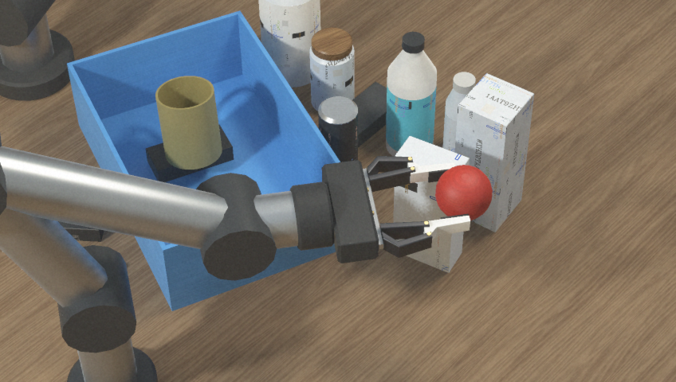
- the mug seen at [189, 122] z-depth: 1.92 m
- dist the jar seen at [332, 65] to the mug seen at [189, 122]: 0.23 m
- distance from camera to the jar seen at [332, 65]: 2.02 m
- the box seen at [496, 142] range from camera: 1.82 m
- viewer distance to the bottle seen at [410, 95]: 1.94 m
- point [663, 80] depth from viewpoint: 2.14 m
